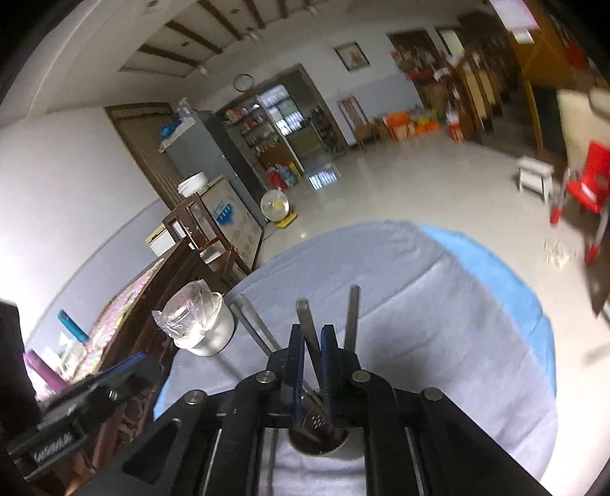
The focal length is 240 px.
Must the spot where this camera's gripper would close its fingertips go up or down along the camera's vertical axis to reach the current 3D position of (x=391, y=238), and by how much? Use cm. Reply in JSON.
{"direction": "up", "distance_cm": 11.1}

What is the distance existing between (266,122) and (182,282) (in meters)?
4.186

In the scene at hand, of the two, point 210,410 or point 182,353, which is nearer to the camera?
point 210,410

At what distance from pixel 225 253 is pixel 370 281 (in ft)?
4.373

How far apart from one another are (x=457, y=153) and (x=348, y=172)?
1615mm

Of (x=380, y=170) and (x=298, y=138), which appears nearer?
(x=380, y=170)

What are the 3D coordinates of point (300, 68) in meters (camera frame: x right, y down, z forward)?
(-0.160, -3.634, 3.091)

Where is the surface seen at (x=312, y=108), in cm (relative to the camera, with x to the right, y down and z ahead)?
(6.1, -327.6, 395.1)

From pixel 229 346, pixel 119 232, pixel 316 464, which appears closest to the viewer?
pixel 316 464

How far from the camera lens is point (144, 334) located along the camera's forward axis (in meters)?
0.572

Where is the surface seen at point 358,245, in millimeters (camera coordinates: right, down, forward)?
(128, -62, 592)

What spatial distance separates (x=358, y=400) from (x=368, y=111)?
4.718 meters

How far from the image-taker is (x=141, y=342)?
55.2cm

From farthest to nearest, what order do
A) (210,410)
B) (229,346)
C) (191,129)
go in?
(191,129) > (229,346) > (210,410)

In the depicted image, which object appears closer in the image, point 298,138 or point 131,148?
point 131,148

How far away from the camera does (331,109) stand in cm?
360.3

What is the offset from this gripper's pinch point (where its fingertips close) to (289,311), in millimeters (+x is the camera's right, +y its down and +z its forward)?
(-46, 61, 402)

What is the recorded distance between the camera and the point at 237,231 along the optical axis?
220.1cm

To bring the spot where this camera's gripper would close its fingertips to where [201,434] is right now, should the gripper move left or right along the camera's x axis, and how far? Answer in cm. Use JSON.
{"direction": "left", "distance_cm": 3.5}

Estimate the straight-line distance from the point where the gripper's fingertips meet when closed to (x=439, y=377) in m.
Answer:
0.248

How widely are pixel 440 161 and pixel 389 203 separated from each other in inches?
37.46

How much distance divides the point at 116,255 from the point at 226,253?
3.228 feet

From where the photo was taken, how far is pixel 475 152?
1.887 m

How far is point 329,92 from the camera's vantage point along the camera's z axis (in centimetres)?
339.6

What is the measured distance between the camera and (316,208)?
2.692 metres

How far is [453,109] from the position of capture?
2.010 metres

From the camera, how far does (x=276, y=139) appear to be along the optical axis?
13.258 feet
